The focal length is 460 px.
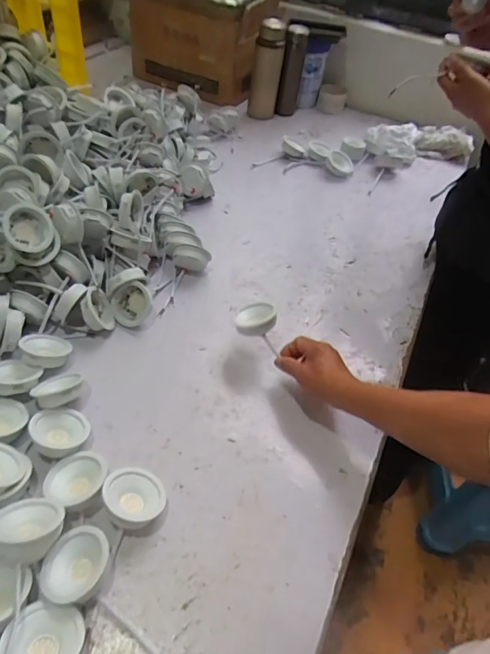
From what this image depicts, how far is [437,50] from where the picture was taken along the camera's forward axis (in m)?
1.258

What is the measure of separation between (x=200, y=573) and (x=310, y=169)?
2.990ft

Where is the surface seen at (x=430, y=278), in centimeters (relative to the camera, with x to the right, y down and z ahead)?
(34.7, -9.4, 87.9)

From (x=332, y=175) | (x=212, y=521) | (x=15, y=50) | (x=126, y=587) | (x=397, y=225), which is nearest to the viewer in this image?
(x=126, y=587)

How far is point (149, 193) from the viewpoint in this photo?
2.594ft

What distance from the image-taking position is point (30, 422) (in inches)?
21.92

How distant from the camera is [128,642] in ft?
1.551

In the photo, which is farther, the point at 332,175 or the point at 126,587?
the point at 332,175

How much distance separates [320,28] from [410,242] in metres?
0.679

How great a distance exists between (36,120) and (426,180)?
909mm

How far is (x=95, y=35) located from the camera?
1.532 m

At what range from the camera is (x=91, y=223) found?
2.291 ft

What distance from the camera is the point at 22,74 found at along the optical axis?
812 mm

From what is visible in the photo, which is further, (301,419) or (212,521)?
(301,419)

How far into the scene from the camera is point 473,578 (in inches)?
50.11

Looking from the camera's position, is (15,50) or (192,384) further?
(15,50)

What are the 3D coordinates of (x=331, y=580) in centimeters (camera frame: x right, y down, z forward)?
(9.4, 27.7, 53.6)

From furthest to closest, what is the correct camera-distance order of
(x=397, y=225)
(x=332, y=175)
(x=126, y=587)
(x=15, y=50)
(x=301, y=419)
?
(x=332, y=175) → (x=397, y=225) → (x=15, y=50) → (x=301, y=419) → (x=126, y=587)

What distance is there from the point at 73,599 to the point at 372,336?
55.1 centimetres

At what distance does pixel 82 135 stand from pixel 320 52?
2.570 feet

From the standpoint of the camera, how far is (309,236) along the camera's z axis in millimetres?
938

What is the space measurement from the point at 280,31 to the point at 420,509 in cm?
134.5

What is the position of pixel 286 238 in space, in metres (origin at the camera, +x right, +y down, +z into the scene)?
(0.083, -0.180, 0.926)
